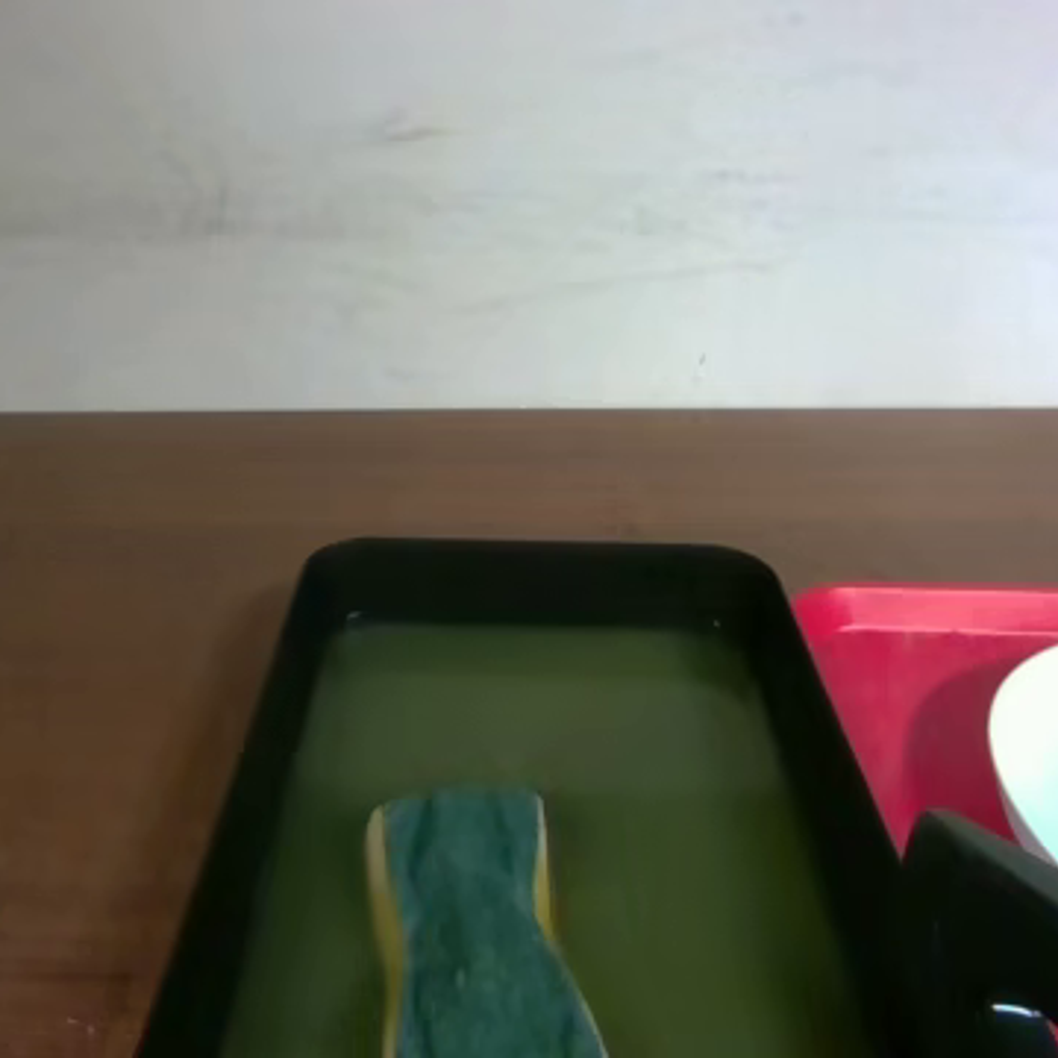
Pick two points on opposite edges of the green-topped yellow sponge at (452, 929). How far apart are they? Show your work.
Actual span ~ 4.8 cm
Opposite edges: (378, 936), (551, 921)
Apparent span = sqrt((551 - 378)**2 + (936 - 921)**2) = 174 px
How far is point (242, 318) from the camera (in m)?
0.604
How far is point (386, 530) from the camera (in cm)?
49.5
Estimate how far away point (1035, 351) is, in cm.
60.0
